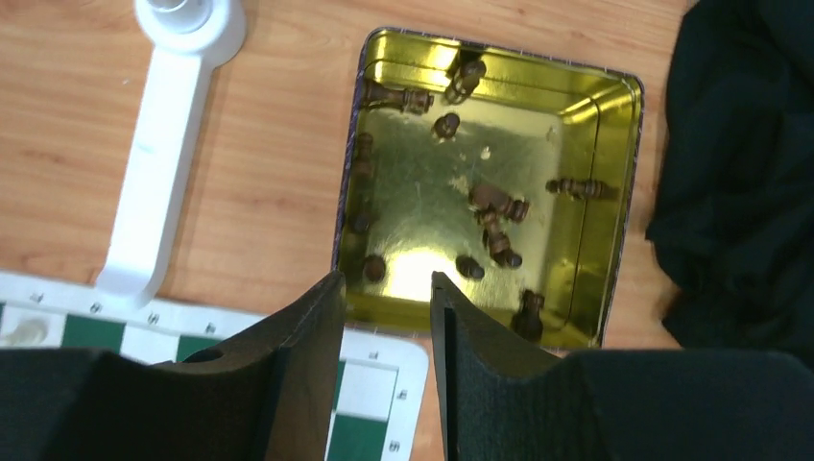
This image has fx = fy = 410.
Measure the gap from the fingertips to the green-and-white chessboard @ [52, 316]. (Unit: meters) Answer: 0.254m.
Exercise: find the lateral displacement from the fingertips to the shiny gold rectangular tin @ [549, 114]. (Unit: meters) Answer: Right 0.109m.
